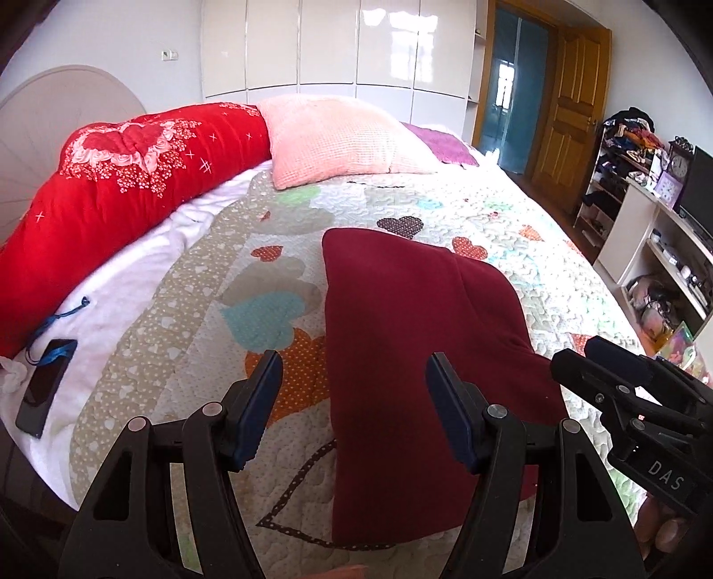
which is nearer, the pink pillow at (x=338, y=138) or the dark red garment at (x=401, y=339)
Answer:
The dark red garment is closer to the camera.
How far does the camera sit from the surface at (x=316, y=360)?
Answer:
Looks like 26.9 centimeters.
Find the distance between the quilted heart-pattern bedspread at (x=490, y=214) and the camera.
Answer:
About 53.9 centimeters from the camera.
Say how far the quilted heart-pattern bedspread at (x=490, y=214) is from the surface at (x=565, y=143).
Answer:
Roughly 287.1 centimeters.
Okay, the purple cloth at (x=440, y=142) versus the surface at (x=183, y=313): which one's closer to the camera?
Answer:
Closer: the surface at (x=183, y=313)
